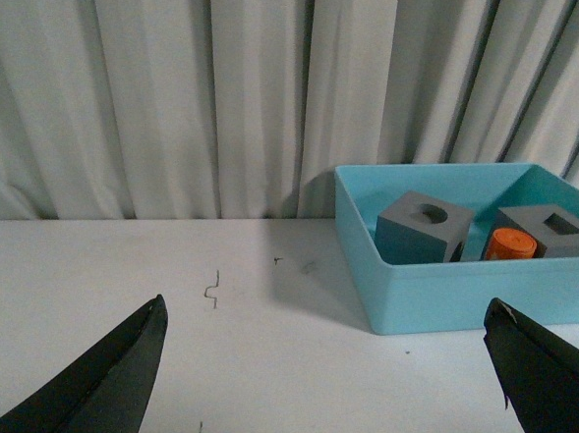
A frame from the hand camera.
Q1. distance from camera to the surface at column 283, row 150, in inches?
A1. 22.1

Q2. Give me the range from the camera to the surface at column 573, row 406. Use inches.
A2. 2.9

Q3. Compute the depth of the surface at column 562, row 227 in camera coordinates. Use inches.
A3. 19.0

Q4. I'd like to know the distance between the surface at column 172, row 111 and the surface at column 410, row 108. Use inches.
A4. 12.8

